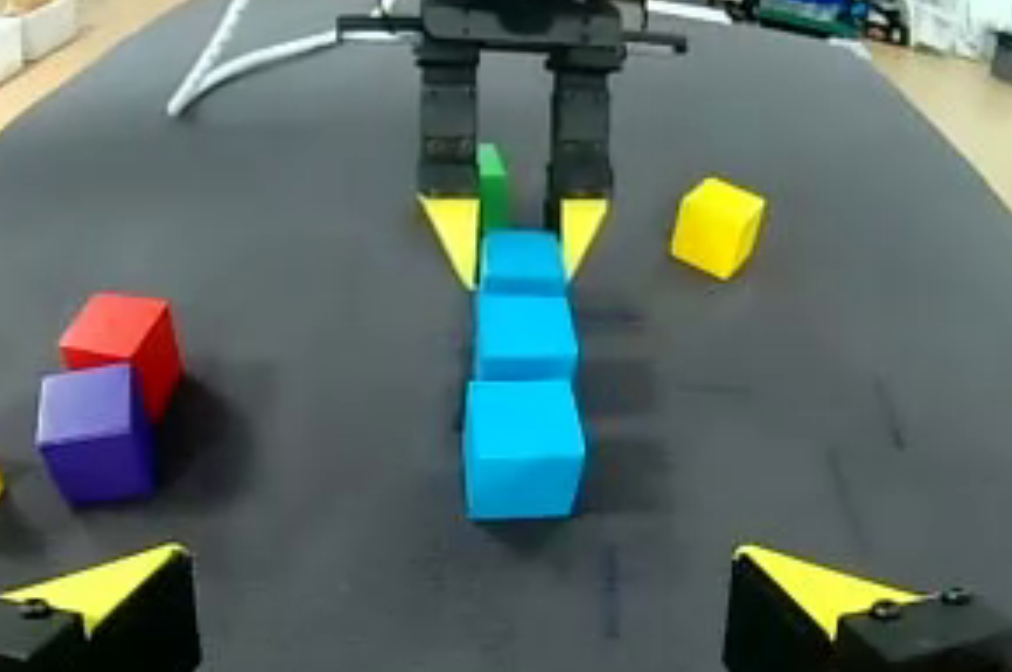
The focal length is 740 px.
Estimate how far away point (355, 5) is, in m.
0.63
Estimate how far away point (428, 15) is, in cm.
25.6
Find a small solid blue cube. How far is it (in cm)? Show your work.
Position in the image: (523, 428)
Edge pixels: (523, 383), (523, 516)
Size in the image = 516 − 383 = 133 px
Actual size ≈ 3.9 cm
Distance from the camera = focal length × actual size ÷ size in the image = 740 × 3.9 ÷ 133 = 21.7 cm
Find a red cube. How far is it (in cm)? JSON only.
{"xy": [120, 327], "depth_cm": 22.0}
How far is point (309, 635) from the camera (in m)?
0.18
